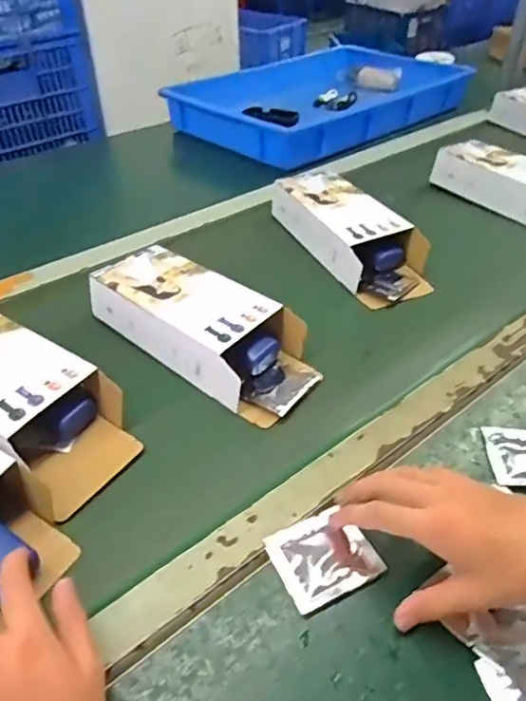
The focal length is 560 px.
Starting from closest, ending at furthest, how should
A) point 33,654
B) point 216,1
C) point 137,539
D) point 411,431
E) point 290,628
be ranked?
1. point 33,654
2. point 290,628
3. point 411,431
4. point 137,539
5. point 216,1

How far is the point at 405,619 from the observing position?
0.368 m

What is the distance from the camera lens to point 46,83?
151.9cm

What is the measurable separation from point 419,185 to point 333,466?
560mm

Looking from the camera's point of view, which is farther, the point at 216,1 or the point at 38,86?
the point at 216,1

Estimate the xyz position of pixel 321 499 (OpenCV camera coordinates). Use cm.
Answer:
(4.7, 12.0, 44.9)

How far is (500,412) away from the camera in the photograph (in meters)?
0.524

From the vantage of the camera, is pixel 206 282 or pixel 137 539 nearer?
pixel 206 282

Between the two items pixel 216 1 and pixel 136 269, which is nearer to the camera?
pixel 136 269

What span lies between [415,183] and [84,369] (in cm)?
61.6

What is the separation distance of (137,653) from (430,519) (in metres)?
0.210

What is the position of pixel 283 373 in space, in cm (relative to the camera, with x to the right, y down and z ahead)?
(2.1, 2.4, 56.9)

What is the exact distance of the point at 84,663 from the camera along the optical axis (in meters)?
0.325

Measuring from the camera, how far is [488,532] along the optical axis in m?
0.343

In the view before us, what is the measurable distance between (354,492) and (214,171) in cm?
81.1

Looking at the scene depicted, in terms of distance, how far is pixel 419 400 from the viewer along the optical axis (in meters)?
0.530

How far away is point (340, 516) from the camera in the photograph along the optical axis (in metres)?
0.412

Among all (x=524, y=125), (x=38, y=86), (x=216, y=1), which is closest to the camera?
(x=524, y=125)

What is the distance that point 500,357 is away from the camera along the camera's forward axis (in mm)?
573

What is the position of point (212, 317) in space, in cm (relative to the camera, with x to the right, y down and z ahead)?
(-5.0, -3.2, 54.9)

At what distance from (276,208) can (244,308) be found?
27.8 centimetres

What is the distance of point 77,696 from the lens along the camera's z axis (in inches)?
12.16

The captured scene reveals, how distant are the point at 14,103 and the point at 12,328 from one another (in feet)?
4.085
